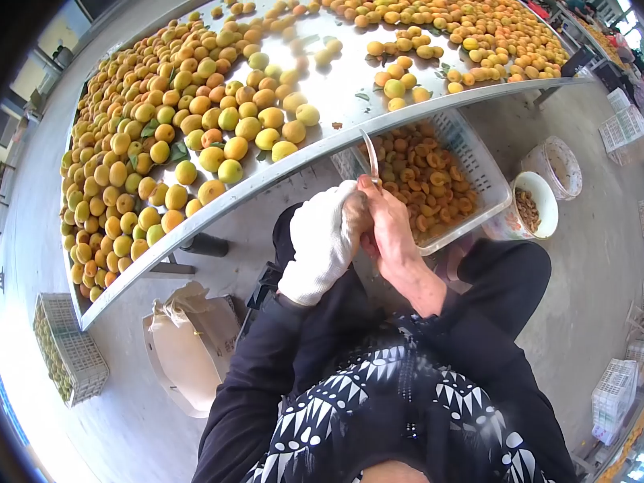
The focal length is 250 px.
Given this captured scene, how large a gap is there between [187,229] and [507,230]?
2.806 ft

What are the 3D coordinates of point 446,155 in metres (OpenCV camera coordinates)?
(0.378, -0.277, 0.670)

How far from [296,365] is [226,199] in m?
0.306

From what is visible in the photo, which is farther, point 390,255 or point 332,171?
point 332,171

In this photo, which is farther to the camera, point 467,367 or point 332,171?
point 332,171

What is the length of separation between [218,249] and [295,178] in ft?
1.144

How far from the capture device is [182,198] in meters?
0.403

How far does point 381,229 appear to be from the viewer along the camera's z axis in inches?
10.28

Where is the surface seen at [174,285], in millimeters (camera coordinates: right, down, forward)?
(-618, 171, 890)

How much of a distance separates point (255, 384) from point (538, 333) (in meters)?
1.106

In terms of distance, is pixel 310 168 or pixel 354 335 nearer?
pixel 354 335

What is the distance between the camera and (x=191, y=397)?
49.4 cm

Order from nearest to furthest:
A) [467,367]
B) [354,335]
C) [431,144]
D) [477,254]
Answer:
[467,367], [354,335], [477,254], [431,144]

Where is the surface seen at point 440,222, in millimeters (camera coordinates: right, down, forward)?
(337, -58, 652)

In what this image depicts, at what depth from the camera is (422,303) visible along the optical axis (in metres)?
0.263

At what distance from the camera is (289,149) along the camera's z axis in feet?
1.270

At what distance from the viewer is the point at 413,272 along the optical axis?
254mm

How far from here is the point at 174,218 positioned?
1.261ft

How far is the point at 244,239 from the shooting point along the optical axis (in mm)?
818

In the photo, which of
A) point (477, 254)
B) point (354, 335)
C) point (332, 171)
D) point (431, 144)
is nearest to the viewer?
point (354, 335)

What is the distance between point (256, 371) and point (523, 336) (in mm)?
1063

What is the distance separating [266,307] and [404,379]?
194 millimetres

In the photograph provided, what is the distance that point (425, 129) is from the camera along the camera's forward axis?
0.706 m
